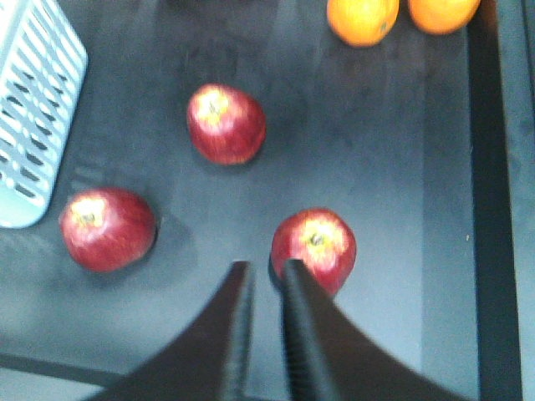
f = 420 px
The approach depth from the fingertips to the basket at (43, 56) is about 31 cm.
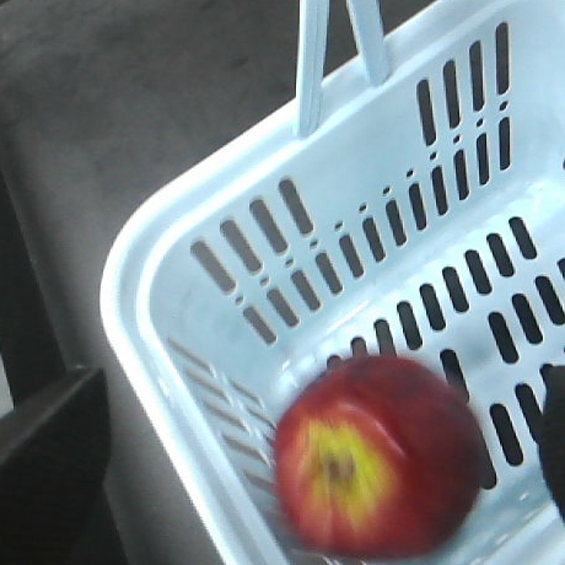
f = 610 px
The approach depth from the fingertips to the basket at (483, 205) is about 27 cm.
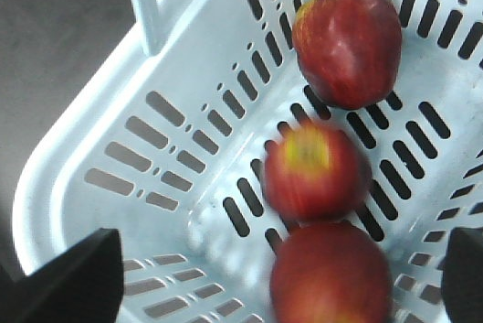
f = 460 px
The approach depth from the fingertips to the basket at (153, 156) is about 15 cm.
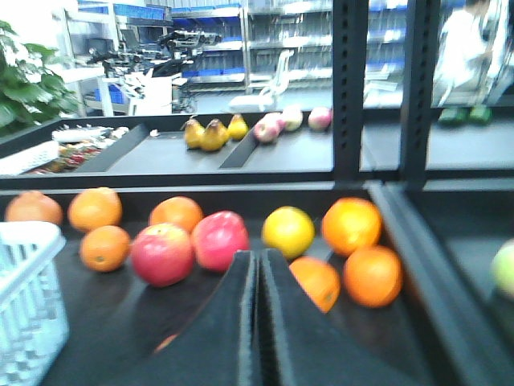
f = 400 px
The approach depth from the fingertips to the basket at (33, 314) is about 25 cm.
